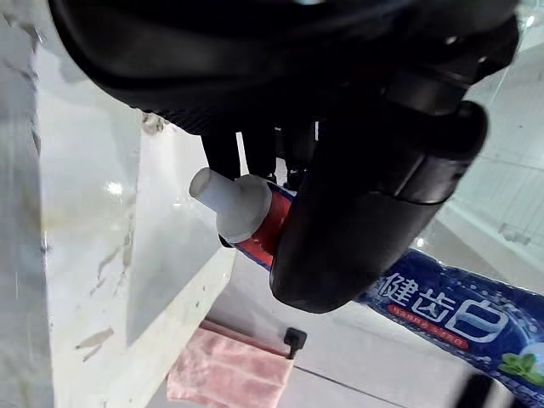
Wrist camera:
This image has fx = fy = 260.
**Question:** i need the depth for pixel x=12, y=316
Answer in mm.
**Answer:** 176

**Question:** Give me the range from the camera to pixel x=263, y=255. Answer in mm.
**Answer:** 102

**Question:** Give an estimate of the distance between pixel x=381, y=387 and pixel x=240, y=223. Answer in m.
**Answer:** 0.885

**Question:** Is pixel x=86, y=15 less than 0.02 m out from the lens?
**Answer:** no

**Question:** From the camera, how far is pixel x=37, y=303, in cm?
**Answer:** 17.3

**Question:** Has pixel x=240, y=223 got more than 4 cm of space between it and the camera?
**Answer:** yes

